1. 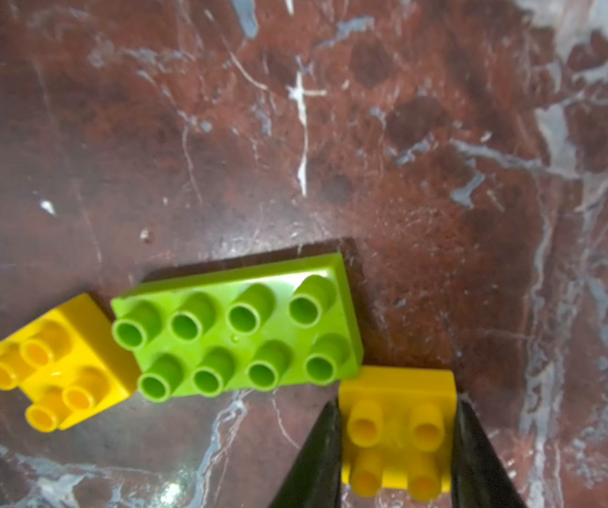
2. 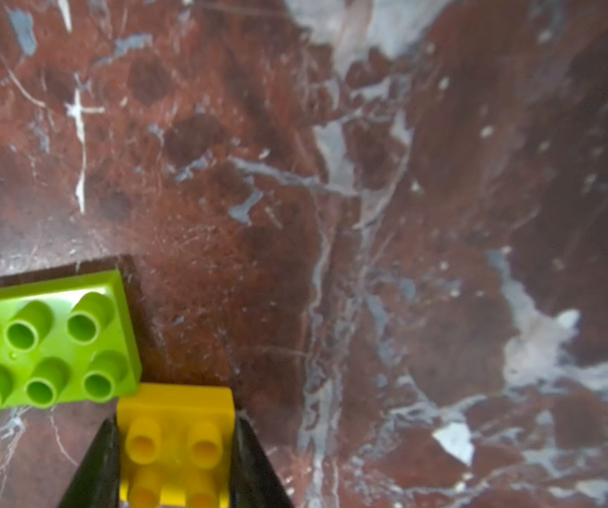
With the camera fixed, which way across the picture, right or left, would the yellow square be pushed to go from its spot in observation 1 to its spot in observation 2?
left

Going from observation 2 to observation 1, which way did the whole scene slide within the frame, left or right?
right

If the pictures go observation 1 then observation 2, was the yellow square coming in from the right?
yes

